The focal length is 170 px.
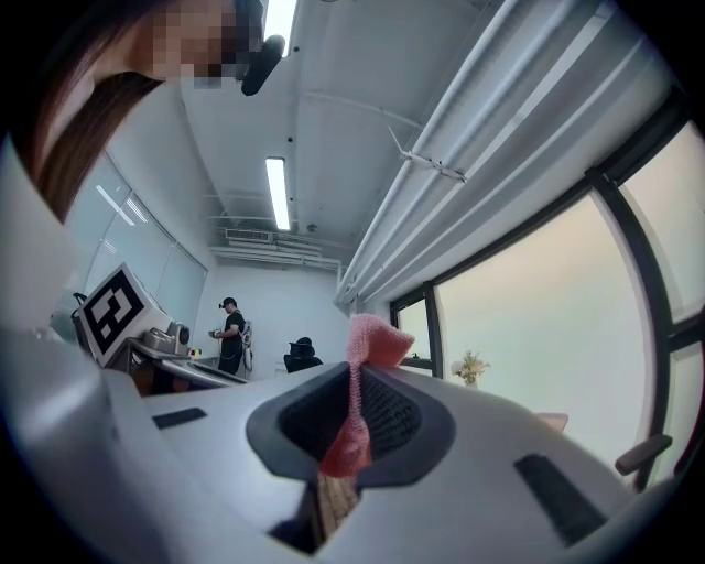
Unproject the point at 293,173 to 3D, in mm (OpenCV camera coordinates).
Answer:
(-952, -1633, 2151)

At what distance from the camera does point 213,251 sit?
2.79m

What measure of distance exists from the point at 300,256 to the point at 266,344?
1865 millimetres

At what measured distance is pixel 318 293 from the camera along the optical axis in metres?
3.50

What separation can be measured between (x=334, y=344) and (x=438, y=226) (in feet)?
9.15

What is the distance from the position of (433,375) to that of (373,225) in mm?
1570

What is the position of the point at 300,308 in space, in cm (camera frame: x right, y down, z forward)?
(-116.1, 55.3, 327.8)

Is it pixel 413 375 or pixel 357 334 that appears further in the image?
pixel 357 334

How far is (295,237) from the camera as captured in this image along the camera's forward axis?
3233mm

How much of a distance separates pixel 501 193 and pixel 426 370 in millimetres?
1814

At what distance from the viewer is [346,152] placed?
182.1cm

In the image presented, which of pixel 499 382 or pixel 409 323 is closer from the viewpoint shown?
pixel 499 382

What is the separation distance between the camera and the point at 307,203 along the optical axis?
260.2 centimetres

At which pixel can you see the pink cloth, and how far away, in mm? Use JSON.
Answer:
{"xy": [364, 351], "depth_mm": 106}

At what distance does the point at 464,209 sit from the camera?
1028 millimetres

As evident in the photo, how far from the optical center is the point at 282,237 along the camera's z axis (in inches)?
124.91

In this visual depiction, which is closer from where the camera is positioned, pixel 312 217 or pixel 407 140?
pixel 407 140

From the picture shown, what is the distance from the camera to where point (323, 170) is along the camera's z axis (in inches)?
80.99
